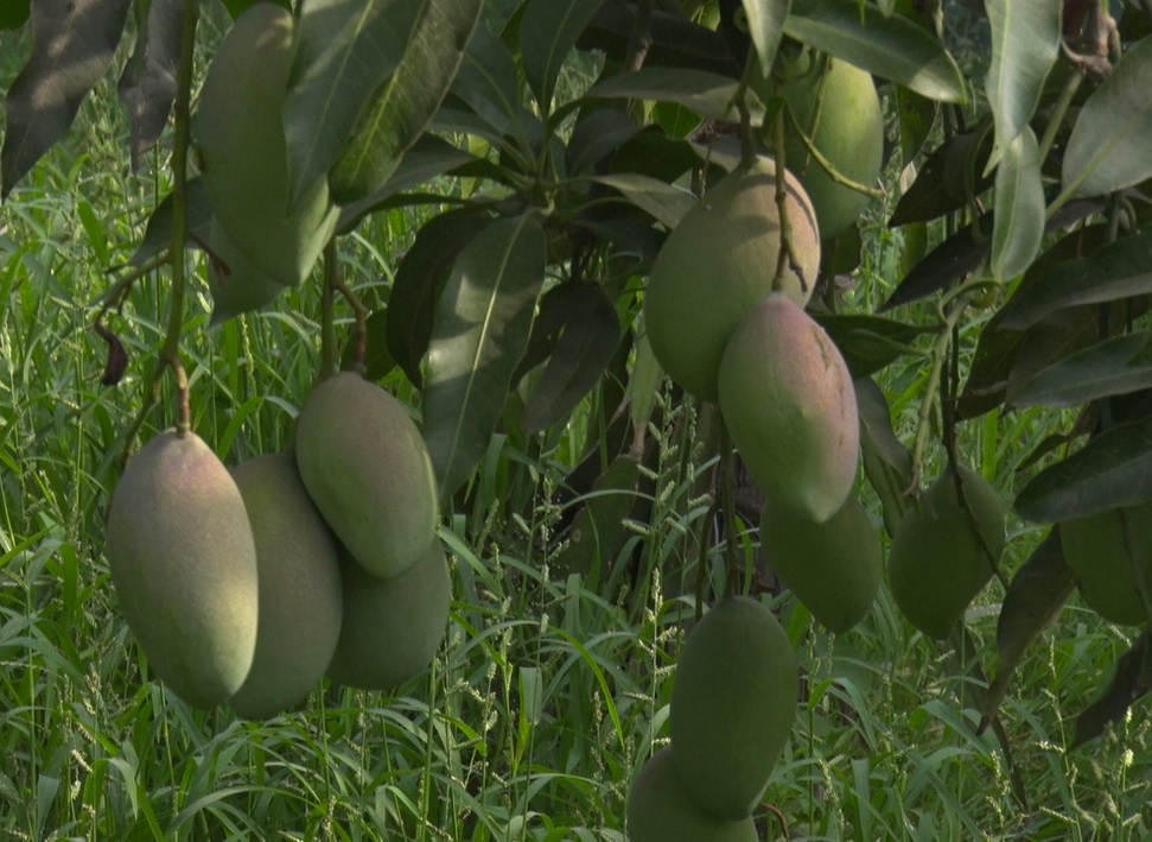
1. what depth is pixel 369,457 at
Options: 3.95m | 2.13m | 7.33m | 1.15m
1.15m
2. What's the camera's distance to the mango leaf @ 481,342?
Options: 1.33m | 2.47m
1.33m
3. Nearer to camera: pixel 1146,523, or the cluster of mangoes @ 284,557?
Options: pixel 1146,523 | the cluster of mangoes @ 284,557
the cluster of mangoes @ 284,557
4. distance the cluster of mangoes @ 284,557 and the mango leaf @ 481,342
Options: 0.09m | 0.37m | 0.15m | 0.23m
0.23m
